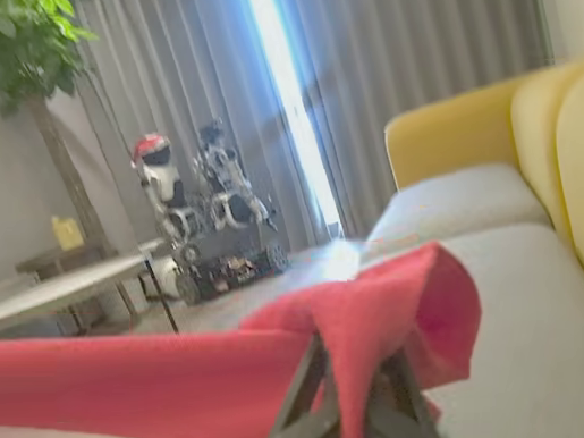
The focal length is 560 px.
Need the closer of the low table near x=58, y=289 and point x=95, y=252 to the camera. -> the low table near x=58, y=289
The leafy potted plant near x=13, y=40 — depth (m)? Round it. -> 3.3 m
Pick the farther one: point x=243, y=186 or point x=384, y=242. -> point x=243, y=186
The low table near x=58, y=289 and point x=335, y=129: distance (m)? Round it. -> 2.1 m
